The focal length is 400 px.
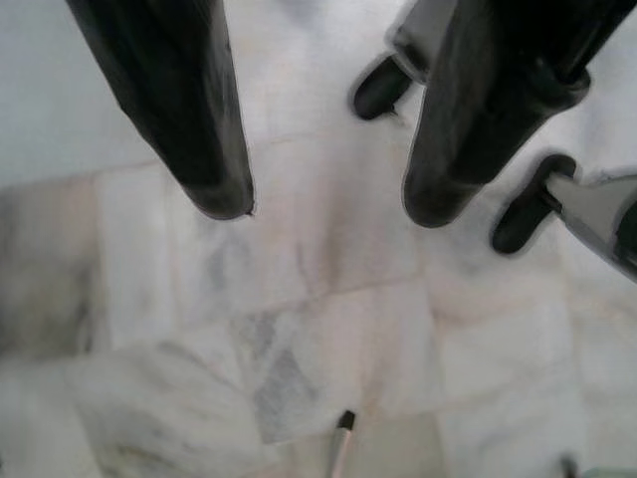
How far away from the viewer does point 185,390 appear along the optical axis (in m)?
0.70

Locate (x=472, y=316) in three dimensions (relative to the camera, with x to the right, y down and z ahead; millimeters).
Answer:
(268, 125, 694)

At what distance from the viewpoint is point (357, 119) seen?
2.066 ft

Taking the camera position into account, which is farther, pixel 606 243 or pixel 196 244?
pixel 196 244

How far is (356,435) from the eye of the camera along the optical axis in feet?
2.39

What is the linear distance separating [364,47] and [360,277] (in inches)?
14.46

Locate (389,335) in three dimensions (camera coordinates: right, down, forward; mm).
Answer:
(123, 158, 694)

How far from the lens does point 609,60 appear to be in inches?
24.28

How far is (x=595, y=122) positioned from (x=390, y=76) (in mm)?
348

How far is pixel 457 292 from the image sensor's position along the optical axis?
2.248 feet

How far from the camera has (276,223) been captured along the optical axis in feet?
2.15

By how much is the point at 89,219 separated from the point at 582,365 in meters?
0.91

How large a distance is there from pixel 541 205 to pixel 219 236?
0.52 metres

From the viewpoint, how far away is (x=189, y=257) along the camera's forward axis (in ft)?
2.17

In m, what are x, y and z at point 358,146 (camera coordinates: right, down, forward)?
(0.063, -0.158, 0.637)

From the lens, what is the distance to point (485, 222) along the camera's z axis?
0.67m

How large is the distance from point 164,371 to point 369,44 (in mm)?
647

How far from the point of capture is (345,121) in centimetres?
62.9

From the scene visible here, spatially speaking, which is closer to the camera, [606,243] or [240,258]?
[606,243]

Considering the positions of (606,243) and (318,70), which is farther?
(318,70)

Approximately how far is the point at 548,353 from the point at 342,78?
605mm
